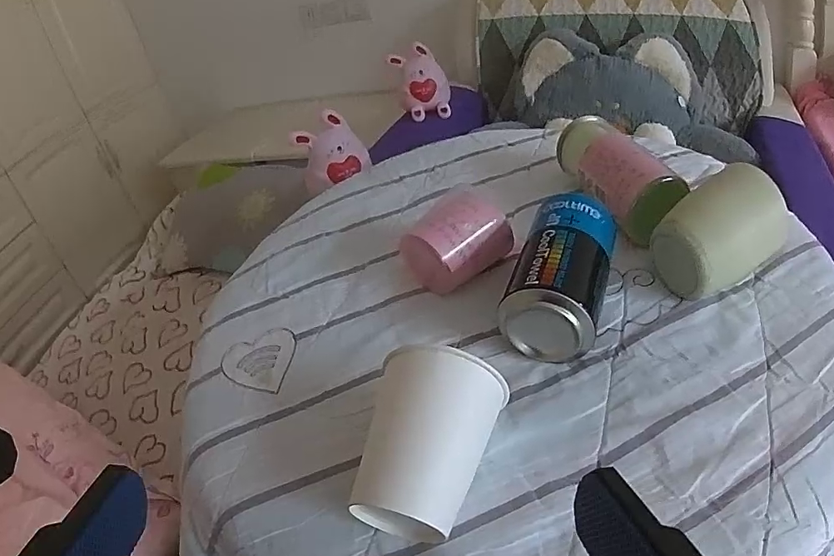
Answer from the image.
<question>Where in the image do you see the green cup, and how far from the camera (in inches)?</question>
<answer>(722, 239), 11.1 inches</answer>
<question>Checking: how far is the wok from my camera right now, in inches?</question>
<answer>not found</answer>
<question>Is there a white paper cup in view? (yes/no)</question>
<answer>yes</answer>
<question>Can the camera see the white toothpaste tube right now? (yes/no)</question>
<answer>no</answer>
<question>Locate the round table and estimate the distance from the camera (inches).</question>
<answer>(699, 422), 9.8 inches</answer>
<question>teleop here, will the pink cup fit between the pads at 1.4 inches open? (yes/no)</question>
<answer>no</answer>
